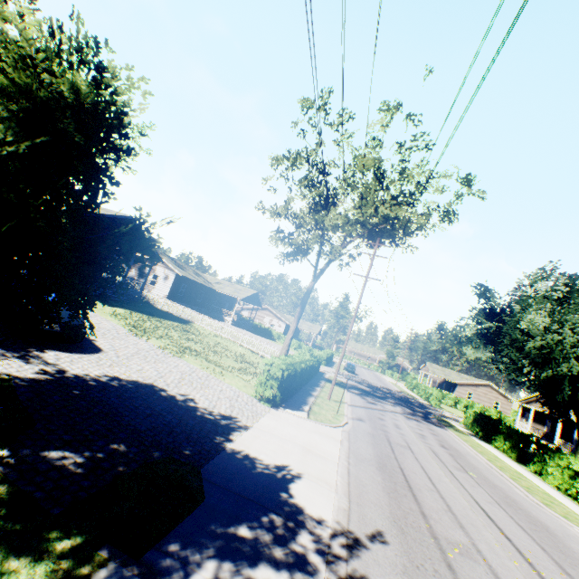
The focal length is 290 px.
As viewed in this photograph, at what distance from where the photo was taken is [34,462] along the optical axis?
502 cm

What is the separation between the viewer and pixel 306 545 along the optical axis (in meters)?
5.48

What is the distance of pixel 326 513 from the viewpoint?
22.1 ft

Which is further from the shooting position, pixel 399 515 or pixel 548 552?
pixel 548 552

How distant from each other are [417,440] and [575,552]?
8.15 meters

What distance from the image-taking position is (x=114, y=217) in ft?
72.4

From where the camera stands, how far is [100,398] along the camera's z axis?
7.95 m

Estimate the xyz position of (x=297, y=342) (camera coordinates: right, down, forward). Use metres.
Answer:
(1.46, 10.07, 55.09)

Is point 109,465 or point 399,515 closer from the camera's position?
point 109,465

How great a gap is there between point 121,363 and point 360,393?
23807 millimetres

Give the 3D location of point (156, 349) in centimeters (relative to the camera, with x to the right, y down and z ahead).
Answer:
(-677, 305, 1468)

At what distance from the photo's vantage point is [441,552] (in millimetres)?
6820

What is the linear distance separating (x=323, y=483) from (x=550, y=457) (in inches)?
746

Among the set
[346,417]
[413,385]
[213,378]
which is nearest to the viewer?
[213,378]

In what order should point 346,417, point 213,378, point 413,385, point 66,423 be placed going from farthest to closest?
1. point 413,385
2. point 346,417
3. point 213,378
4. point 66,423

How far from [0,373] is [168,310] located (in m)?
24.7

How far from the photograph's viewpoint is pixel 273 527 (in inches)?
222

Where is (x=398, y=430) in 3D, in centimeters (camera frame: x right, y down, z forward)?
(687, 886, 1823)

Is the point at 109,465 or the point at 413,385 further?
the point at 413,385

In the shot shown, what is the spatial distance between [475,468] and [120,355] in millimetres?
18581

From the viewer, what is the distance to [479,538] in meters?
8.09

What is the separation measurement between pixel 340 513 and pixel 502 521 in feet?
23.1

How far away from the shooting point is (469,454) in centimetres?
1833
